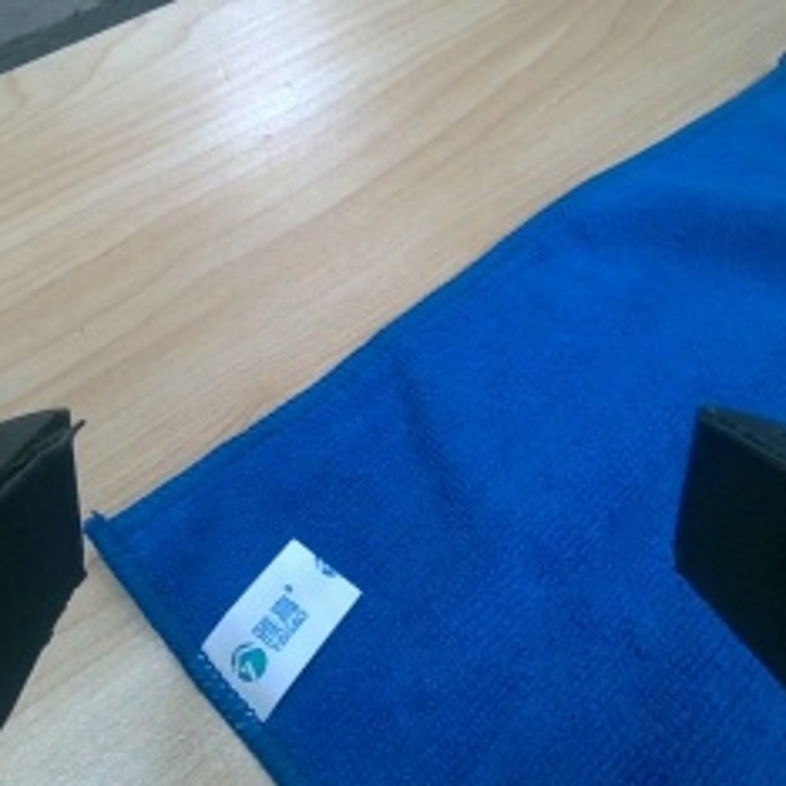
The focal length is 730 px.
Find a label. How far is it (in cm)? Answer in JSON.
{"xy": [267, 639], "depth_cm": 16.1}
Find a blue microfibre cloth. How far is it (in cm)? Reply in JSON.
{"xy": [767, 277], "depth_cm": 21.8}
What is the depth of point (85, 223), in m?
0.227
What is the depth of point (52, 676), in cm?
15.9
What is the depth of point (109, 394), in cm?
19.6
